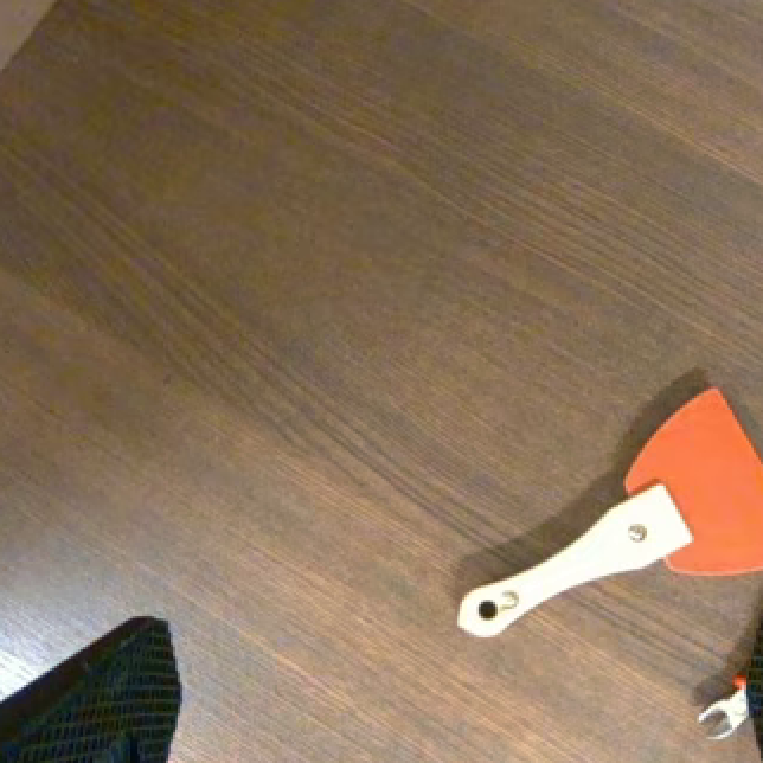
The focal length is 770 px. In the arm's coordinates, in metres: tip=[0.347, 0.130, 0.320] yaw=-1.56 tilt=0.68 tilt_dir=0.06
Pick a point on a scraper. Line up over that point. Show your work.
Scraper: pixel (707, 515)
Spot straight below the gripper: (489, 582)
Error right in the picture ≈ 0.116 m
Error up in the picture ≈ 0.036 m
Picture right, in the arm's axes = (cos(yaw), sin(yaw)) = (cos(-1.56), sin(-1.56)) = (0.011, -1.000)
Picture up, in the arm's axes = (-sin(yaw), cos(yaw)) = (1.000, 0.011)
Move = error right × picture right + error up × picture up = 0.116 × (0.011, -1.000) + 0.036 × (1.000, 0.011) = (0.037, -0.116) m
Goal = tip + move = (0.347, 0.130) + (0.037, -0.116) = (0.384, 0.014) m
Length of the move = √(0.037² + (-0.116)²) = 0.122 m
Lined up already (within 0.02 m)? 0.122 ≥ 0.02, so no
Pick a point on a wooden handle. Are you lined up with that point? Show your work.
Wooden handle: pixel (638, 534)
Spot straight below the gripper: (489, 582)
Error right in the picture ≈ 0.079 m
Error up in the picture ≈ 0.026 m
Picture right, in the arm's axes = (cos(yaw), sin(yaw)) = (cos(-1.56), sin(-1.56)) = (0.011, -1.000)
Picture up, in the arm's axes = (-sin(yaw), cos(yaw)) = (1.000, 0.011)
Move = error right × picture right + error up × picture up = 0.079 × (0.011, -1.000) + 0.026 × (1.000, 0.011) = (0.027, -0.079) m
Goal = tip + move = (0.347, 0.130) + (0.027, -0.079) = (0.374, 0.051) m
Length of the move = √(0.027² + (-0.079)²) = 0.083 m
Lined up (within 0.02 m)? 0.083 ≥ 0.02, so no
